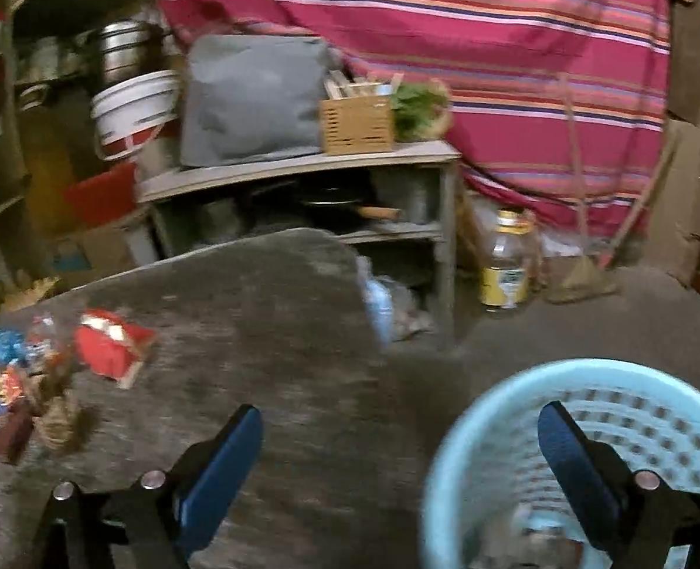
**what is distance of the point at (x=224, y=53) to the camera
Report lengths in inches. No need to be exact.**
roughly 30 inches

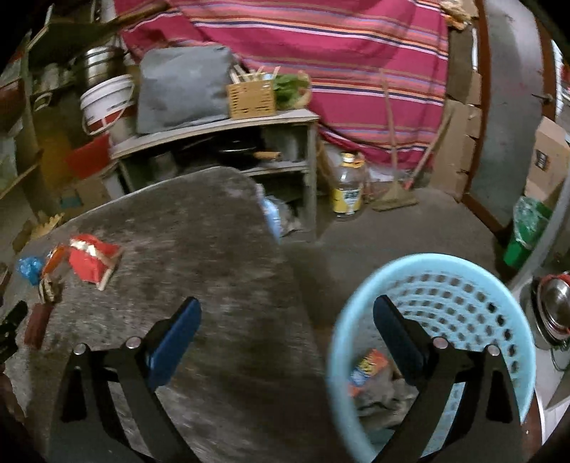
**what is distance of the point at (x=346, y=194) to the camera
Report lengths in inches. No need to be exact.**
roughly 41 inches

